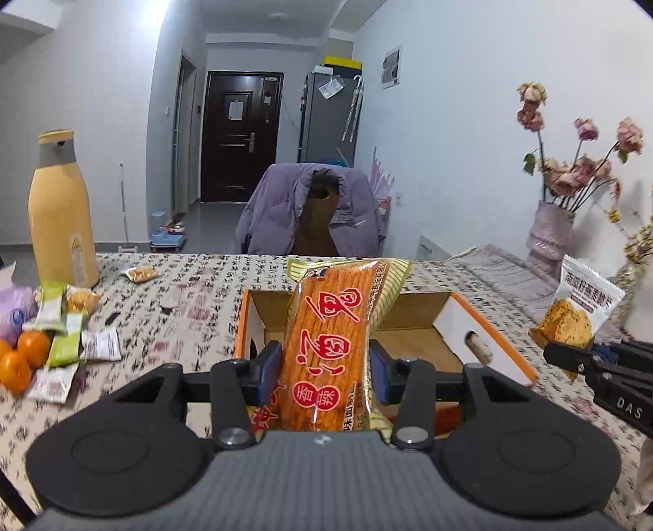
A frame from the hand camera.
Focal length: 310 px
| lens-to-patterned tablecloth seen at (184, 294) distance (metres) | 0.5 |
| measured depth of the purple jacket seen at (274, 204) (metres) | 1.2 |
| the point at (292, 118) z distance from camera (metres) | 4.3 |
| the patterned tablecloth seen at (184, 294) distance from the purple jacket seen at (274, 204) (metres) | 0.8 |
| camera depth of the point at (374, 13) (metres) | 2.3 |
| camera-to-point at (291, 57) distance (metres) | 3.8 |
